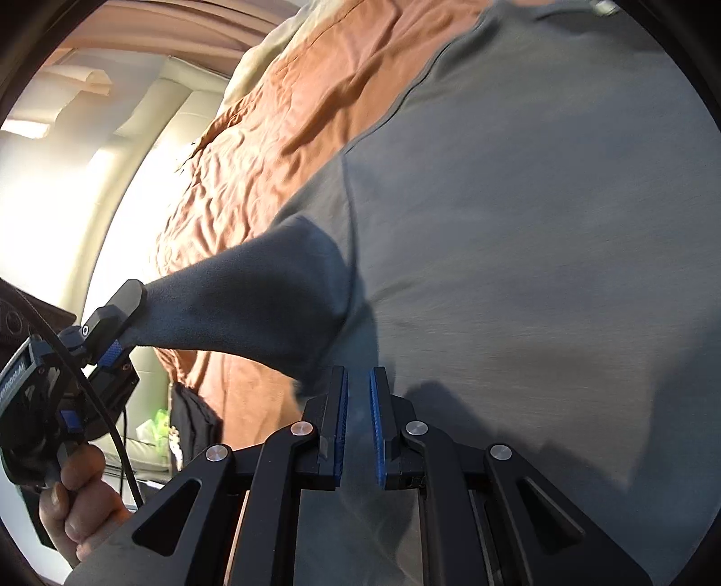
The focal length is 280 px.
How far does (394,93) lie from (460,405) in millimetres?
232

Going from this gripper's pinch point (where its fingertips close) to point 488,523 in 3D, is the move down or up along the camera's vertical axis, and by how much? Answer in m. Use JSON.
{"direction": "down", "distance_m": 0.021}

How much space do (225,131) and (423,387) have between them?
2.452 feet

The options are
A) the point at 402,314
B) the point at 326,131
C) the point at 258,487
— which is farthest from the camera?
the point at 326,131

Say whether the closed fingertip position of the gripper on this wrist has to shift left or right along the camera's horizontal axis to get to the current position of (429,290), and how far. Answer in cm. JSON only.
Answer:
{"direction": "right", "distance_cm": 3.4}

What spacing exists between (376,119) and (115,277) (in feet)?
3.178

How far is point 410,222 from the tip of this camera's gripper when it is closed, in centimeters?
9.0

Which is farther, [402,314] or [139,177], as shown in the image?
[139,177]

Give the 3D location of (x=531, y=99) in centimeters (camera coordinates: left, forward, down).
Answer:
(-8.9, 10.0, -10.5)

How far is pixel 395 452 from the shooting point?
0.241ft

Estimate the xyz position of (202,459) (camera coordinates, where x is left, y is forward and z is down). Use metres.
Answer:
(0.042, 0.062, 0.042)

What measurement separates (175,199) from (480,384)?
2.481ft

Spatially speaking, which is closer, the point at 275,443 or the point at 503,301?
the point at 275,443

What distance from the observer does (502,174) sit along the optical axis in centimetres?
11.7

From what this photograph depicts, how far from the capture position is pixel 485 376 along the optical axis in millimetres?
111

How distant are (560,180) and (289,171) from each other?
278 millimetres

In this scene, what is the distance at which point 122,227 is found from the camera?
0.734 metres

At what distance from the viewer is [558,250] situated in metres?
0.094

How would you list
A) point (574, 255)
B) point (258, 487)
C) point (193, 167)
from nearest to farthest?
point (258, 487), point (574, 255), point (193, 167)

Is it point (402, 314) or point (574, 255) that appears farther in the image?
point (402, 314)

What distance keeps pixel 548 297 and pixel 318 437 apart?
98mm

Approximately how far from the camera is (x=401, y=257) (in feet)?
0.505

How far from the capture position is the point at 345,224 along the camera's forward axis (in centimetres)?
18.7

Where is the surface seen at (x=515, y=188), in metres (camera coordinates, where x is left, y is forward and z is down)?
(-0.073, 0.112, -0.054)

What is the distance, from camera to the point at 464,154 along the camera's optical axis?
0.439 ft

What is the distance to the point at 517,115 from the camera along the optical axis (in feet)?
0.351

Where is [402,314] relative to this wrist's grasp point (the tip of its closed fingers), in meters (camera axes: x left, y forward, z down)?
(-0.022, 0.018, -0.032)
